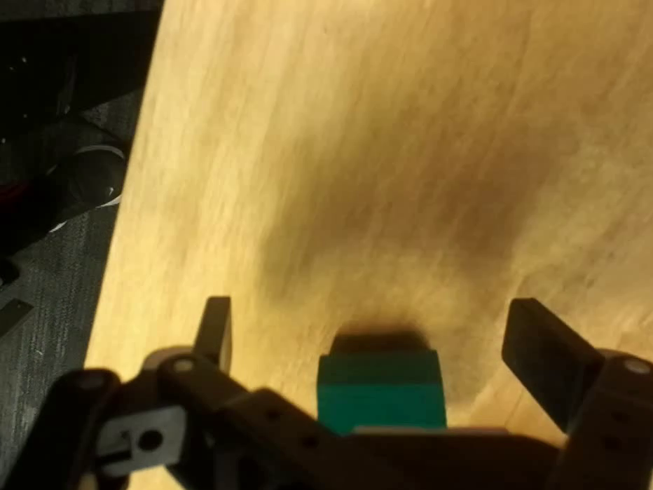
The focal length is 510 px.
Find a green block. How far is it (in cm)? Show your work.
Position in the image: (379, 390)
Edge pixels: (317, 395), (442, 387)
Size in the image = sqrt((442 - 317)**2 + (395 - 387)**2) = 125 px
Actual size ~ 3.7 cm
Depth = focal length * actual size / size in the image = 510 * 3.7 / 125 = 15.1 cm
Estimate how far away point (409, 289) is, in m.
0.17
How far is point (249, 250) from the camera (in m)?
0.17
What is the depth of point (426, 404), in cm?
15.2
